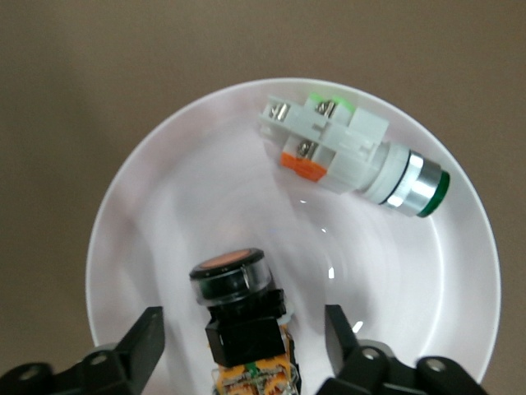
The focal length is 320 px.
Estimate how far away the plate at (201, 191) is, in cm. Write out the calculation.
Actual size ≈ 17.9 cm
Edges: (91, 237), (493, 237)
Size in the image = 493 − 91 = 402 px
Distance = focal length × actual size ÷ size in the image = 320 × 17.9 ÷ 402 = 14.2 cm
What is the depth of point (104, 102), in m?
0.169
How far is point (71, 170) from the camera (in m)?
0.169
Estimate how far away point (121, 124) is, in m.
0.168
